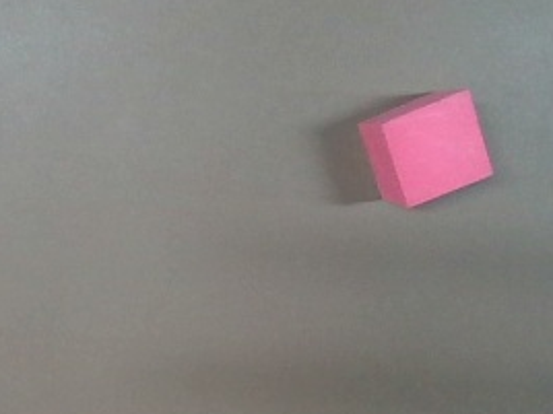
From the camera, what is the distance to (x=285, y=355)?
61.9cm

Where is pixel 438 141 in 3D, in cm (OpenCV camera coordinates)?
(10.2, -4.0, 55.6)

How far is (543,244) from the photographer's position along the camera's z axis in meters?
0.638

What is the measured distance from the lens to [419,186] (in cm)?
55.7

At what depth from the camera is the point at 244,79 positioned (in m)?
0.593

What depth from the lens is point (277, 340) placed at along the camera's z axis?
617 mm

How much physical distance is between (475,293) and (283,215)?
0.158m

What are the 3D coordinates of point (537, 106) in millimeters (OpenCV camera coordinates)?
(182, -69, 626)

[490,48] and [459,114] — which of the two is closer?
[459,114]

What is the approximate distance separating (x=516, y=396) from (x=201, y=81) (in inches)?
13.54

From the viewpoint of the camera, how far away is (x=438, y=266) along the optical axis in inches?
24.74

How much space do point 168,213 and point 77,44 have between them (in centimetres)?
13.7

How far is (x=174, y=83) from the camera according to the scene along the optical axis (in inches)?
23.08

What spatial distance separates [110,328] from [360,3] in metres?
0.294

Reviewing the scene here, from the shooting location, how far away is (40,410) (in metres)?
0.595

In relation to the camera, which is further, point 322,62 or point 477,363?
point 477,363

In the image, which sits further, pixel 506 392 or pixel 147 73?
pixel 506 392

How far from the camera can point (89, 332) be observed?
595 mm

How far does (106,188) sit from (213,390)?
0.580 feet

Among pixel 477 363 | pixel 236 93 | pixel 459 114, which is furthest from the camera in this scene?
pixel 477 363

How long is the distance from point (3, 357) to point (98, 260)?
10.7 centimetres

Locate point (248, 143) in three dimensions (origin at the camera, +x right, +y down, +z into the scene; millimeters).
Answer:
(-22, -45, 598)

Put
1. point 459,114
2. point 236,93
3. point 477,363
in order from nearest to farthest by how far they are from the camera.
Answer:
1. point 459,114
2. point 236,93
3. point 477,363
